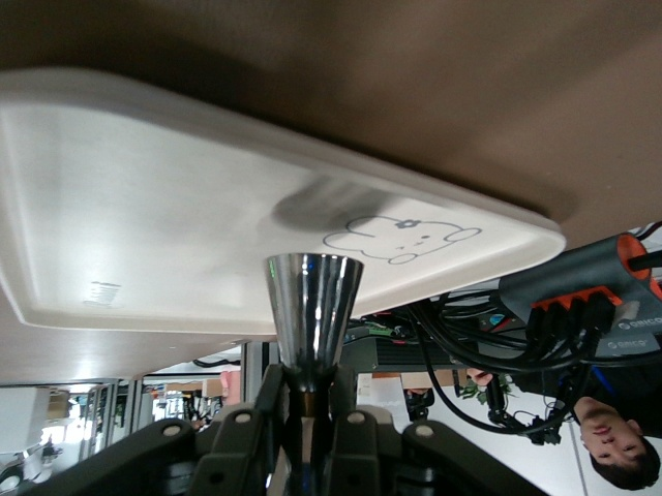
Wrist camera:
1. If I drew a straight line from the surface at (339, 157) to the surface at (462, 184), how long would it be? Use centimeters.
5.9
2. What depth does the camera see the surface at (545, 361) at? Use centimeters.
26.7
3. Find the depth of the surface at (328, 153). Use centimeters.
10.9
